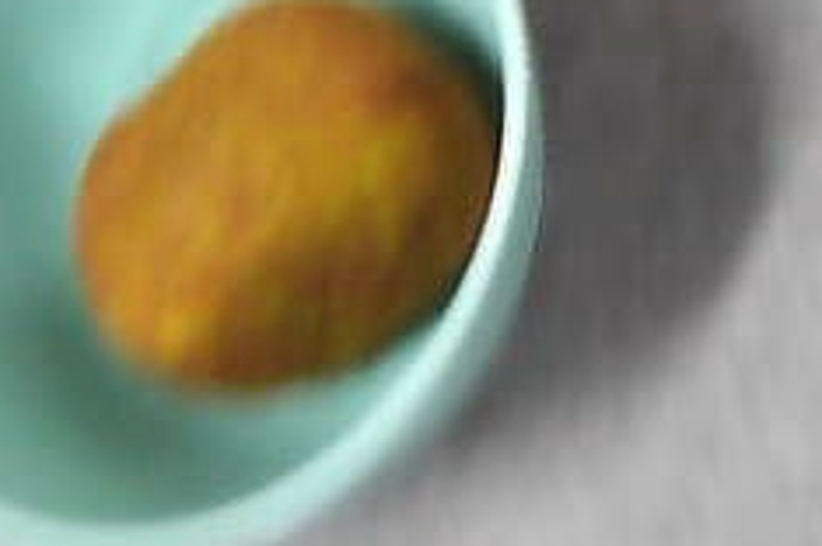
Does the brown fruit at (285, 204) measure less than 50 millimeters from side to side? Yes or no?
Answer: no
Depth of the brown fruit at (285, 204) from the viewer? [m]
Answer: 0.234 meters
